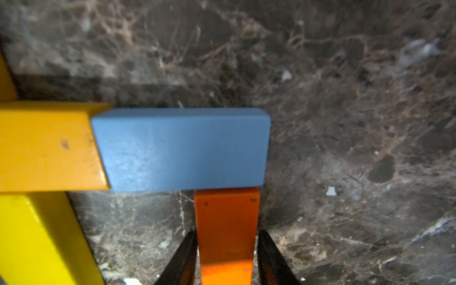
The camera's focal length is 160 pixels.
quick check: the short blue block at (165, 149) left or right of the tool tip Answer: Going by the photo, left.
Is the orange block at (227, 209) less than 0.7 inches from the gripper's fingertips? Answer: nope
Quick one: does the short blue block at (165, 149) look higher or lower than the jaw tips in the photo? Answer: The short blue block at (165, 149) is higher in the photo.
